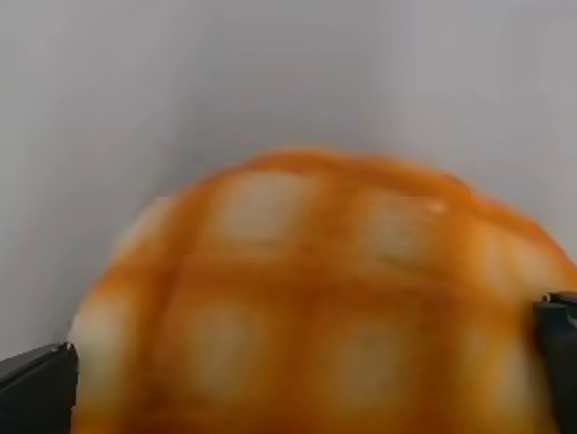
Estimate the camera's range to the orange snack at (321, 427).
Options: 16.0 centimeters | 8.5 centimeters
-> 8.5 centimeters
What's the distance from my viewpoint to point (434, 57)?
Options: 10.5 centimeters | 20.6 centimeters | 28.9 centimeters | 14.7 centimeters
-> 14.7 centimeters
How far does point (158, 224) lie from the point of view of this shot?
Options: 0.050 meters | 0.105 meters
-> 0.105 meters
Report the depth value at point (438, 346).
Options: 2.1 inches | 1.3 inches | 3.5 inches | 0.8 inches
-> 3.5 inches
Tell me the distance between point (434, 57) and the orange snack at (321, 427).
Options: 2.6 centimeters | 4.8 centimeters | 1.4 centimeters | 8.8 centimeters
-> 8.8 centimeters
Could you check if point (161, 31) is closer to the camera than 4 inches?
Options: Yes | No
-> No
